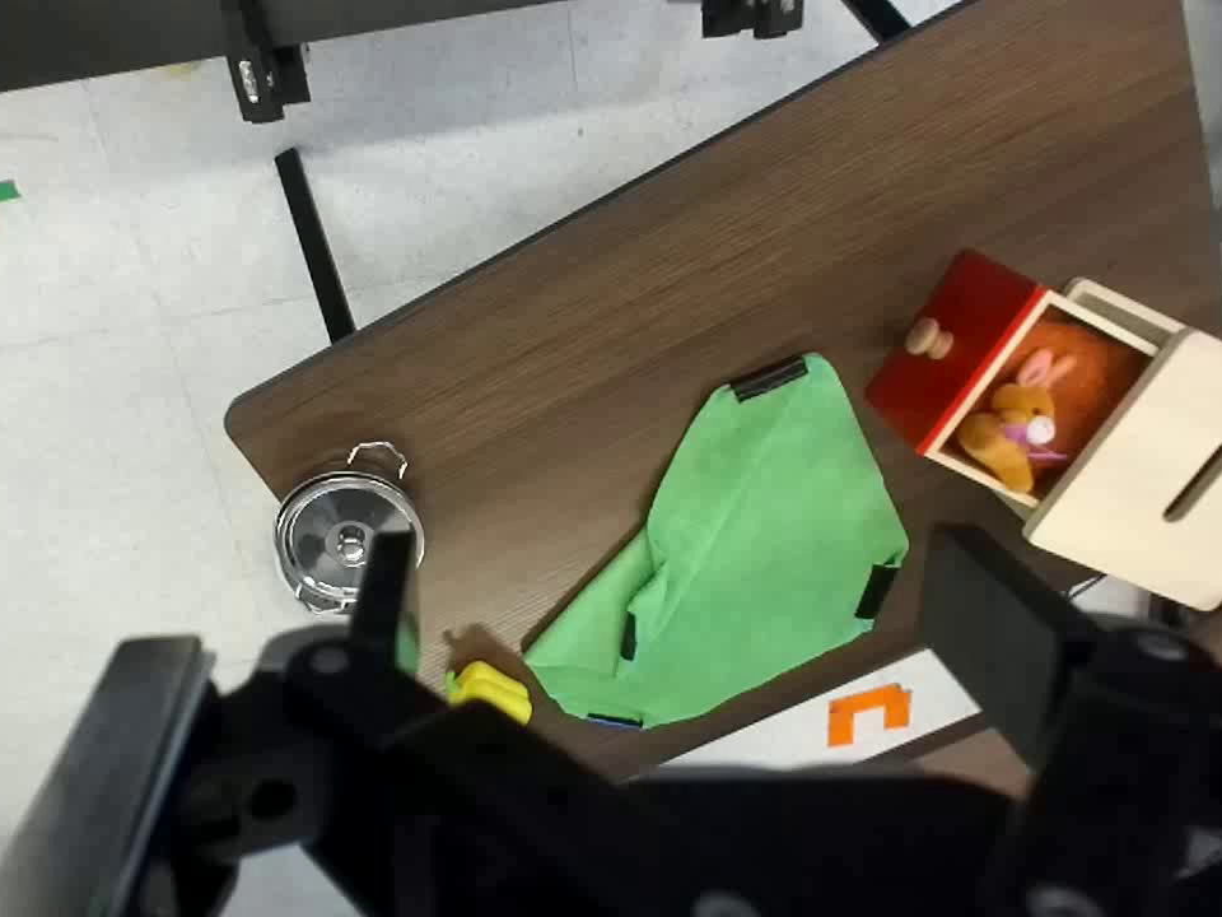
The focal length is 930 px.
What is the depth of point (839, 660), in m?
0.798
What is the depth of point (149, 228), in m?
1.327
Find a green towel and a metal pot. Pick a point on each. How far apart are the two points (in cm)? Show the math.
Green towel: at (735, 583), depth ≈ 74.7 cm
Metal pot: at (349, 504), depth ≈ 63.8 cm
Offset in the image plane ≈ 29.7 cm
Depth offset = 74.7 − 63.8 = 10.9 cm
Straight-line distance = √(offset in the image plane² + depth offset²) = √(29.7² + 10.9²) = 31.6 cm
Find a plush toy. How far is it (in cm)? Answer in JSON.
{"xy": [1006, 434], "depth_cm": 57.5}
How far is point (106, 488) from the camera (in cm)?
151.8
